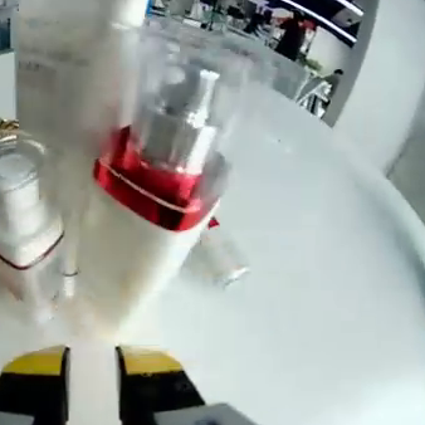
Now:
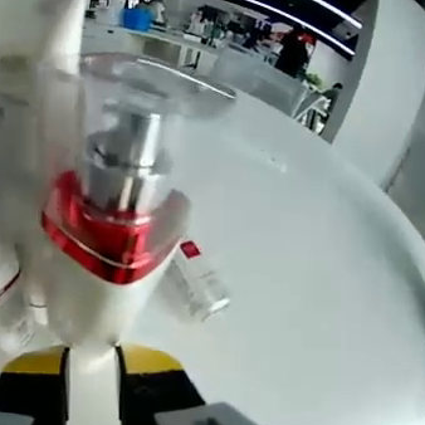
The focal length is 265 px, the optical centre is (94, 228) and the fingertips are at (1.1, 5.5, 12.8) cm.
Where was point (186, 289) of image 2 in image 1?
[208, 258]
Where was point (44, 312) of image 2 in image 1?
[74, 282]
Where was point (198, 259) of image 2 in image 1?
[218, 230]
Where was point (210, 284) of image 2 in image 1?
[230, 254]
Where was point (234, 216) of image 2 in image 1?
[246, 194]
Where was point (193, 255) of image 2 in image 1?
[214, 226]
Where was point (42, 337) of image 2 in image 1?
[66, 311]
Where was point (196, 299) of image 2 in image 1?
[217, 267]
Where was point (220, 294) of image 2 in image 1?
[240, 263]
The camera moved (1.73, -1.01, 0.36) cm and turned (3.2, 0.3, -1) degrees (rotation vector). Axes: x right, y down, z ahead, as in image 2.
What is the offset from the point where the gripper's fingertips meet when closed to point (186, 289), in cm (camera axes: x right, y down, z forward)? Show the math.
Same point in image 1: (208, 258)
Lens distortion: too large to triangulate
Depth by eye ≈ 18.6 cm
Right of the camera ≈ 6.9 cm
Down from the camera ≈ 4.6 cm
From the fingertips = (right, down, depth) − fingertips = (6.9, 4.6, 18.6) − (1.1, 5.5, 12.8) = (5.8, -0.9, 5.8) cm
Between the fingers? no
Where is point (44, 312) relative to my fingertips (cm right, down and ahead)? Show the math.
Same point in image 1: (74, 282)
Lens distortion: small
Corrected for the turn = (74, 282) rotated by (-3.2, -0.3, 1) degrees = (71, 297)
Shift in x = 71 − 44 = 27 px
Pixels from centre = 71 − 94 = -23 px
Depth = (focal length × move right − pixels from centre × move ahead) / shift = (265 × 1.73 − (-23) × 0.36) / 27 = (458.45 − (-8.28)) / 27 = 466.73 / 27 = 17.3 cm
Right of the camera ≈ -3.4 cm
Down from the camera ≈ 5.8 cm
From the fingertips = (right, down, depth) − fingertips = (-3.4, 5.8, 17.3) − (1.1, 5.5, 12.8) = (-4.5, 0.3, 4.5) cm
Between the fingers? no
